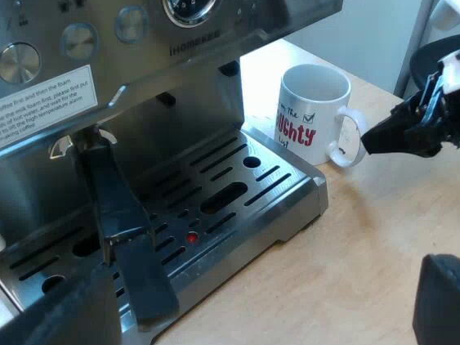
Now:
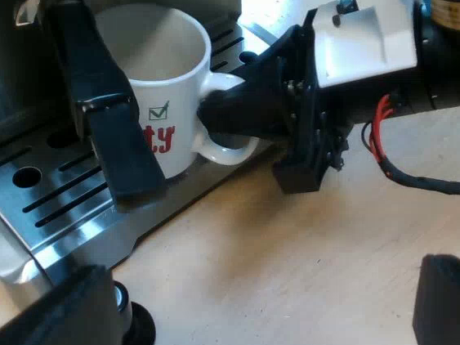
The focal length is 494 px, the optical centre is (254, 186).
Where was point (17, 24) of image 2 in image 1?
[51, 157]
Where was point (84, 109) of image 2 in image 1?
[111, 243]
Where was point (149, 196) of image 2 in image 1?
[165, 317]
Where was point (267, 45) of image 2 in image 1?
[268, 150]
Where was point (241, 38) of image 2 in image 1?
[244, 145]
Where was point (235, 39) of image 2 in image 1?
[239, 146]
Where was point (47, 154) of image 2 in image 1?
[73, 262]
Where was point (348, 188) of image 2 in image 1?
[348, 278]
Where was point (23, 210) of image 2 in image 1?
hidden
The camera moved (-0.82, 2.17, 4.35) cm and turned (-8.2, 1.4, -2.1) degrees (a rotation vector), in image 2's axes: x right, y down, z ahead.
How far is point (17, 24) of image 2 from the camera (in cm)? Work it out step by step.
Same point in image 1: (51, 157)
Lens distortion: small
With the camera's turn undone = (51, 157) rotated by (8.2, -1.4, 2.1) degrees = (35, 76)
Shift in y = 76 - 24 = 52 px
Pixels from centre = 76 - 186 = -110 px
Depth = (focal length * move down - pixels from centre * move ahead) / shift = (494 * 2.17 - (-110) * 4.35) / 52 = (1071.98 - (-478.5)) / 52 = 1550.48 / 52 = 29.8 cm
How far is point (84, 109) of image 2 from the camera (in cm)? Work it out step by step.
Same point in image 1: (111, 243)
Lens distortion: small
With the camera's turn undone = (111, 243) rotated by (8.2, -1.4, 2.1) degrees = (98, 167)
Shift in y = 167 - 109 = 58 px
Pixels from centre = 167 - 186 = -19 px
Depth = (focal length * move down - pixels from centre * move ahead) / shift = (494 * 2.17 - (-19) * 4.35) / 58 = (1071.98 - (-82.65)) / 58 = 1154.63 / 58 = 19.9 cm
